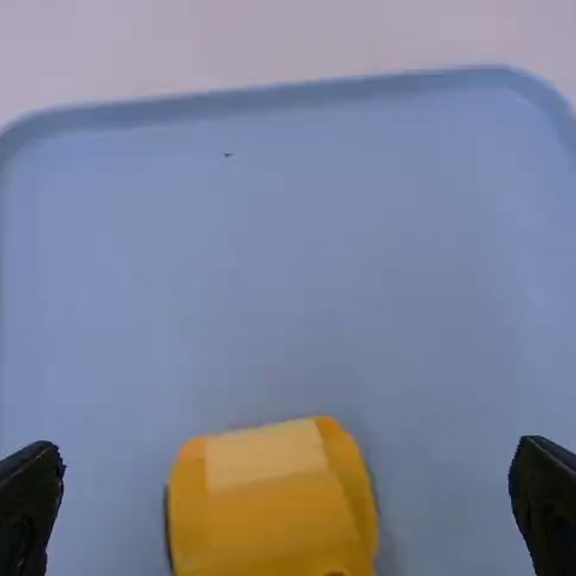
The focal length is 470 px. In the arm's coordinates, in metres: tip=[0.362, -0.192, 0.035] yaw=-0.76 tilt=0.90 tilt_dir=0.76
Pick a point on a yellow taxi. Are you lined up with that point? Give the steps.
Yellow taxi: pixel (275, 516)
Going straight down, the gripper lands at: (281, 480)
Offset right in the picture ≈ -0.002 m
Offset up in the picture ≈ -0.010 m
Picture right, in the arm's axes = (cos(yaw), sin(yaw)) = (cos(-0.76), sin(-0.76)) = (0.725, -0.689)
Picture up, in the arm's axes = (-sin(yaw), cos(yaw)) = (0.689, 0.725)
Move = offset right * picture right + offset up * picture up = -0.002 * (0.725, -0.689) + (-0.010) * (0.689, 0.725) = (-0.008, -0.006) m
Goal = tip + move = (0.362, -0.192) + (-0.008, -0.006) = (0.354, -0.198) m
Distance to move = sqrt((-0.008)^2 + (-0.006)^2) = 0.010 m
Lined up (within 0.02 m)? 0.010 < 0.02, so yes
